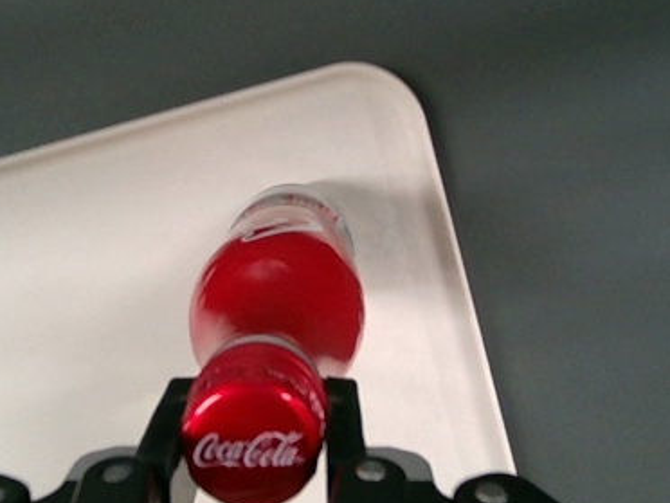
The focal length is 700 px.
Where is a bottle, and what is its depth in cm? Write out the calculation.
Location: (278, 296)
Opposite edges: (190, 318), (345, 371)
Span in pixels = √((345 − 190)² + (371 − 318)²) = 164 px
Actual span ≈ 4.2 cm
Depth = focal length × actual span ÷ span in pixels = 700 × 4.2 ÷ 164 = 17.9 cm
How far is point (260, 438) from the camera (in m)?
0.122
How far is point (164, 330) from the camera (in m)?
0.310
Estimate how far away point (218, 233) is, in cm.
30.7
